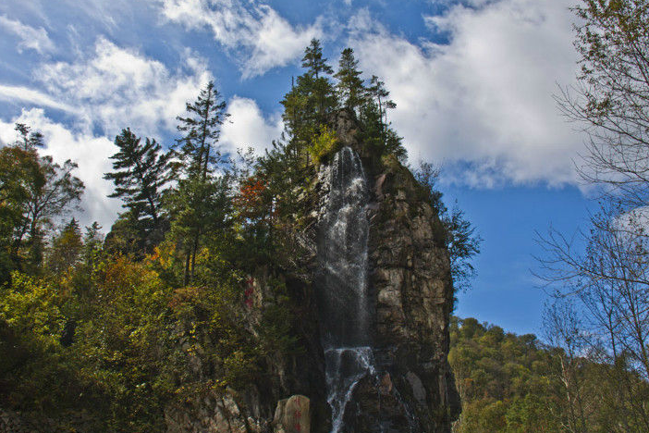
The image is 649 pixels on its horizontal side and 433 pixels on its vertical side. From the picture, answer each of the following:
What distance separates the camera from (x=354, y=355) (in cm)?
2055

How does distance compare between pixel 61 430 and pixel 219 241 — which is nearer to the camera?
pixel 61 430

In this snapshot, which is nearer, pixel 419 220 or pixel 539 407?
pixel 419 220

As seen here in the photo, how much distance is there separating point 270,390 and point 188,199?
34.9ft

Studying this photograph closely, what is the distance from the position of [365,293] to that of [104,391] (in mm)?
14370

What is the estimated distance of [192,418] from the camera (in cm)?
1441

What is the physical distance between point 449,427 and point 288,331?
1206 cm

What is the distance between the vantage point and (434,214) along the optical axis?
88.2ft

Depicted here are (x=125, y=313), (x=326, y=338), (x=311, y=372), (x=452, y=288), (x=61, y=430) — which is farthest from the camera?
(x=452, y=288)

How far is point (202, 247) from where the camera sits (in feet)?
72.8

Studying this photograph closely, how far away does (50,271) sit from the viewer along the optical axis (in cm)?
2363

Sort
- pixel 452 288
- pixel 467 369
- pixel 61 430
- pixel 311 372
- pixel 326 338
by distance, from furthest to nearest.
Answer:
pixel 467 369 → pixel 452 288 → pixel 326 338 → pixel 311 372 → pixel 61 430

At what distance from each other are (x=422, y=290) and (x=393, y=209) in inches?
219

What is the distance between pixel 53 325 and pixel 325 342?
13428 millimetres

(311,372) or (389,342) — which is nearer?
(311,372)

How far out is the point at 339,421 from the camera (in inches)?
698

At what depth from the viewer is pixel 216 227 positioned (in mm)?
20304

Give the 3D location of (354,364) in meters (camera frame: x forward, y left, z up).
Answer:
(20.18, -1.62, -7.97)

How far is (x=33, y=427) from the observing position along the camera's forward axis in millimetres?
11573

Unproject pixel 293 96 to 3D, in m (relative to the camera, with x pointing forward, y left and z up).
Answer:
(31.70, 2.67, 10.35)

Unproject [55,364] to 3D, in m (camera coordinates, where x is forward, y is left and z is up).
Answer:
(12.86, 9.46, -5.17)

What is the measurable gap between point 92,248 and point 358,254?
17000 millimetres

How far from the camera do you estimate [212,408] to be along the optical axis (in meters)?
14.7
